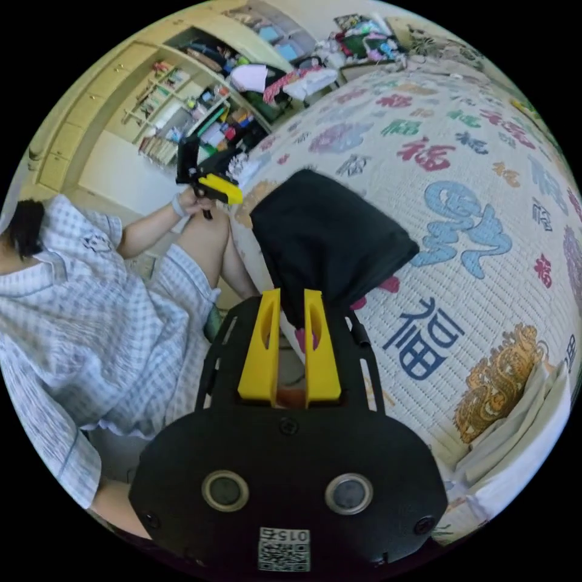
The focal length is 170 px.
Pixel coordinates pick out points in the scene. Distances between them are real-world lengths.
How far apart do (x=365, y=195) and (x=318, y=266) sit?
0.168m

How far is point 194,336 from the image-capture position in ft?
1.073

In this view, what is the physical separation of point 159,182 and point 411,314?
2.872 meters

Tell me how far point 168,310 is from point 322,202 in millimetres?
357

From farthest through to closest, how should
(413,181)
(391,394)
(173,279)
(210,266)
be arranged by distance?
(210,266) → (173,279) → (413,181) → (391,394)

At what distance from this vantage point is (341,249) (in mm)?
213

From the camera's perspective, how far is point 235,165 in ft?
1.675

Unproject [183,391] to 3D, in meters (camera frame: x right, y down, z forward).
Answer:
(-0.191, 0.167, 0.234)

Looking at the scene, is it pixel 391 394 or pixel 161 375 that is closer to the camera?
pixel 391 394

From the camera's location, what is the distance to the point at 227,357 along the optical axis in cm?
7.1

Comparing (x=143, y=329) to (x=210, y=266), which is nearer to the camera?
(x=143, y=329)

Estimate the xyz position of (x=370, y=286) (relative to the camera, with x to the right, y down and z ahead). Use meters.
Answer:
(0.100, -0.012, 0.206)

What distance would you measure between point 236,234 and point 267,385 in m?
0.505

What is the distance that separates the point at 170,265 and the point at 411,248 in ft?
1.763

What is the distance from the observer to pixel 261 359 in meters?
0.071

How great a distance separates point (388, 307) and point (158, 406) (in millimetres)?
396

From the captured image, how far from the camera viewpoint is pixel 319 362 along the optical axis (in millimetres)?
70

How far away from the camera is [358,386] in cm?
6.0

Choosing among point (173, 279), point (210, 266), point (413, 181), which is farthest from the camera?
point (210, 266)

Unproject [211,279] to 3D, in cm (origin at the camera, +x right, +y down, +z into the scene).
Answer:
(-23.8, -4.6, 46.7)

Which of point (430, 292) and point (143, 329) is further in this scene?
point (143, 329)

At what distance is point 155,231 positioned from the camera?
0.376 metres

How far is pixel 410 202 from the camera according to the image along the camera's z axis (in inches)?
8.10
